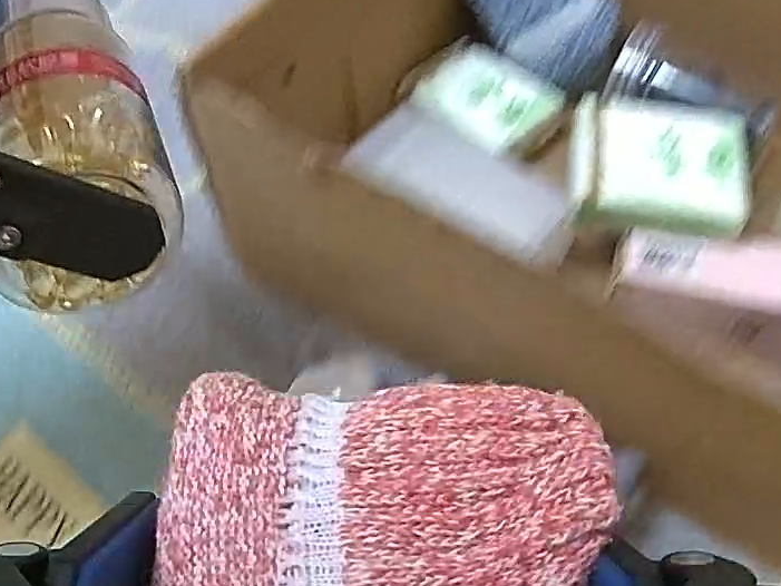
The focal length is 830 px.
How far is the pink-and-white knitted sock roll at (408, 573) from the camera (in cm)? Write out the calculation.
Physical size ≈ 6.2 cm
Edges: (154, 562), (586, 581)
Apparent size = √((586 − 154)² + (581 − 562)²) = 432 px
Distance = focal length × physical size / apparent size = 830 × 6.2 / 432 = 11.9 cm
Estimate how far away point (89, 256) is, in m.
0.13
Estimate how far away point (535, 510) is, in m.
0.11
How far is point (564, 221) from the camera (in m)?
0.29
